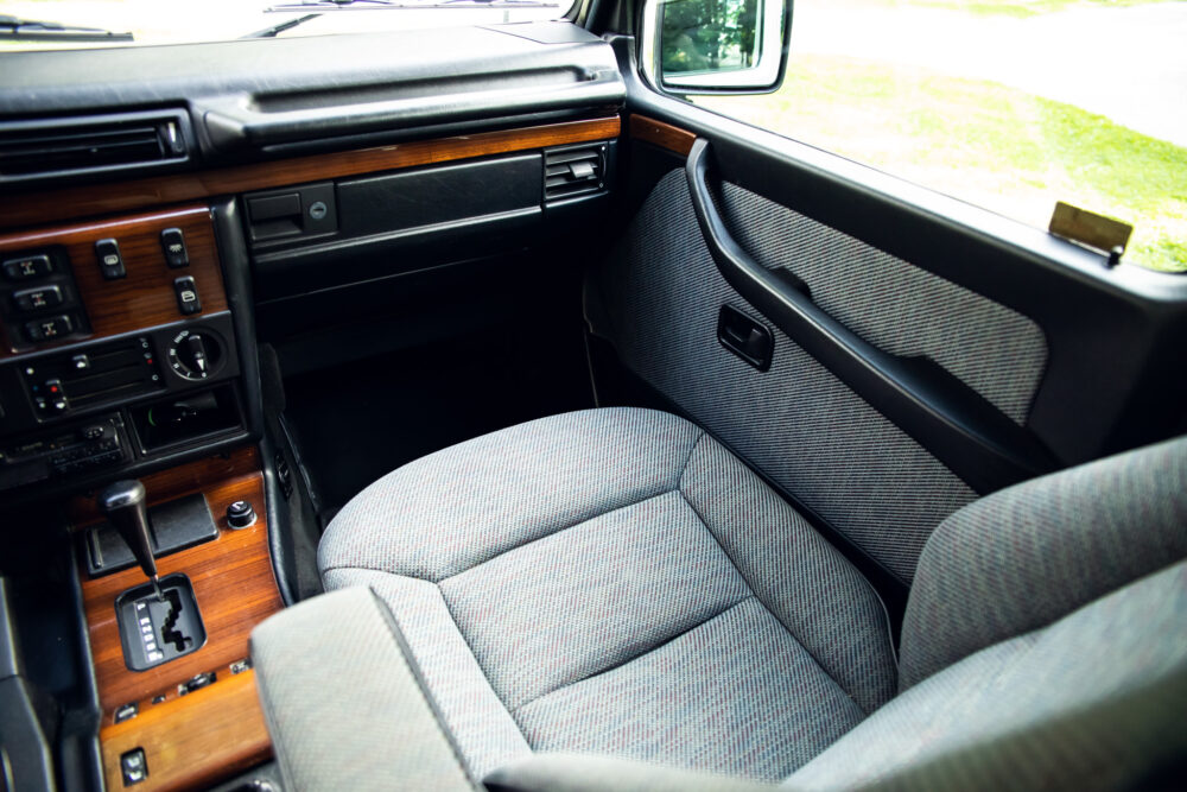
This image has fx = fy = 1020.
[INFO] sensor-to-door panel at <773, 400> distance: 106 cm
[INFO] max dimension of the seat cushion: 51 cm
